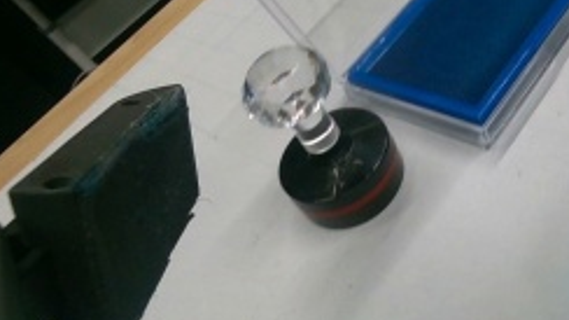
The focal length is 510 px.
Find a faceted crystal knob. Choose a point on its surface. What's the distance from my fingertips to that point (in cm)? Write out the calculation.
Where the fingertips would meet: at (384, 125), depth: about 10.8 cm
Faceted crystal knob: at (287, 80), depth: about 18.5 cm
Forward = object depth - fingertip depth = 18.5 - 10.8 = 7.7 cm
Right of the fingertips: about -3.2 cm
Down from the fingertips: about -2.0 cm
Distance = sqrt(forward^2 + right^2 + down^2) = sqrt(7.7^2 + (-3.2)^2 + (-2.0)^2) = 8.6 cm
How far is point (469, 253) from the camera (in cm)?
19.1
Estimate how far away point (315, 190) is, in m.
0.210
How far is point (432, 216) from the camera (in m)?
0.207
